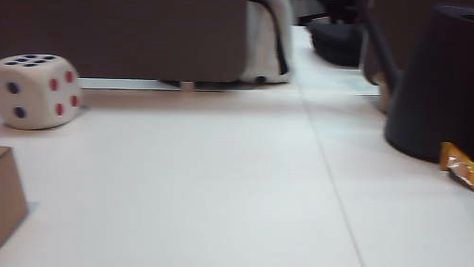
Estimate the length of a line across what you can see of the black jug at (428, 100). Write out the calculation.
True size ≈ 18.5 cm
Edges: (415, 156), (453, 5)
Size in pixels = √((453 - 415)² + (156 - 5)²) = 156 px
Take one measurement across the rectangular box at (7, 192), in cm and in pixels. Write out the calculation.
True size ≈ 7.6 cm
Edges: (7, 148), (7, 238)
Size in pixels = 238 - 148 = 90 px
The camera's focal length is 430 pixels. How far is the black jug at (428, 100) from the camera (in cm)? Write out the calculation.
Depth = focal length · true size / size in pixels = 430 · 18.5 / 156 = 51.0 cm
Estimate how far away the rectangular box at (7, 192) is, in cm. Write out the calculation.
Depth = focal length · true size / size in pixels = 430 · 7.6 / 90 = 36.3 cm
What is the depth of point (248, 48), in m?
0.730
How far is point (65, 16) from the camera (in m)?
0.663
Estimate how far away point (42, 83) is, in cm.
53.7
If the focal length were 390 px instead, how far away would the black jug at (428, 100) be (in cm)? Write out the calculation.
Depth = focal length · true size / size in pixels = 390 · 18.5 / 156 = 46.2 cm
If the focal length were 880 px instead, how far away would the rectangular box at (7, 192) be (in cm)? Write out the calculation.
Depth = focal length · true size / size in pixels = 880 · 7.6 / 90 = 74.3 cm
